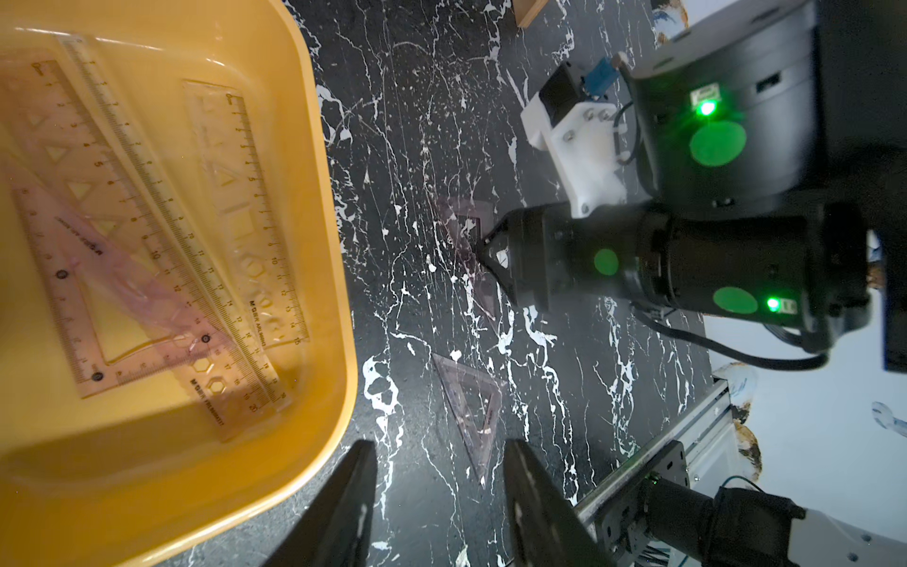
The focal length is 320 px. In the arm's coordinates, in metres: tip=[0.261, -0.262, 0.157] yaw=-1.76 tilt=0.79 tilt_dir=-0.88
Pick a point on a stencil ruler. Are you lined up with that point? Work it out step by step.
Stencil ruler: pixel (231, 381)
Spot straight below the gripper: (358, 398)
Error right in the picture ≈ -0.056 m
Error up in the picture ≈ 0.005 m
Picture right, in the arm's axes = (cos(yaw), sin(yaw)) = (cos(-1.76), sin(-1.76)) = (-0.188, -0.982)
Picture up, in the arm's axes = (-sin(yaw), cos(yaw)) = (0.982, -0.188)
Move = error right × picture right + error up × picture up = -0.056 × (-0.188, -0.982) + 0.005 × (0.982, -0.188) = (0.015, 0.054) m
New position = tip + move = (0.261, -0.262) + (0.015, 0.054) = (0.276, -0.208) m
Length of the move = √(0.015² + 0.054²) = 0.056 m
Lined up (within 0.02 m)? 0.056 ≥ 0.02, so no
